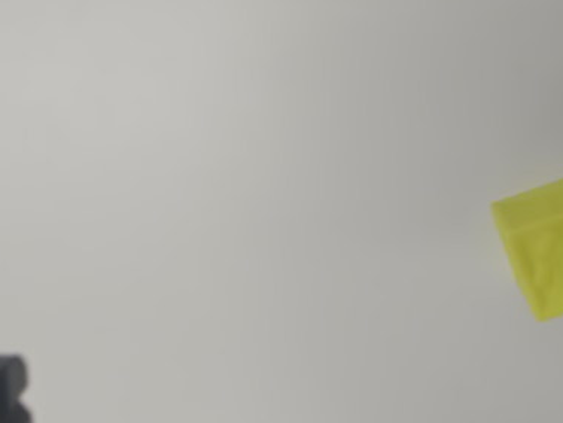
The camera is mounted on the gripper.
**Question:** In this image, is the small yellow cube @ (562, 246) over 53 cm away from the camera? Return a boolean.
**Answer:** false

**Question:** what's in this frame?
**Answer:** A blurry yellow block-like object is cut off by the right edge against a plain light grey surface, with a bit of something dark in the bottom left corner.

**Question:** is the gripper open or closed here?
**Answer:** Can't tell, only a small dark part that may be the gripper shows in the bottom left corner.

